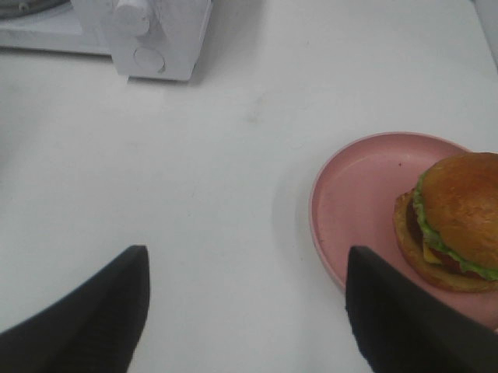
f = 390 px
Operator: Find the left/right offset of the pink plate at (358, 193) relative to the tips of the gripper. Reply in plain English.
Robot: The TCP must translate sideways to align with the pink plate at (358, 193), by 11.9 cm to the right.
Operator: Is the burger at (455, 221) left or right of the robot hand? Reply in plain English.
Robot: The burger at (455, 221) is positioned to the gripper's right.
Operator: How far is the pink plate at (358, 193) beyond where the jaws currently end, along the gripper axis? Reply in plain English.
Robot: The forward offset of the pink plate at (358, 193) from the gripper's fingertips along the gripper's axis is 26.4 cm.
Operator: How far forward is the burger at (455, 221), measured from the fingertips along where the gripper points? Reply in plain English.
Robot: The forward offset of the burger at (455, 221) from the gripper's fingertips along the gripper's axis is 16.0 cm.
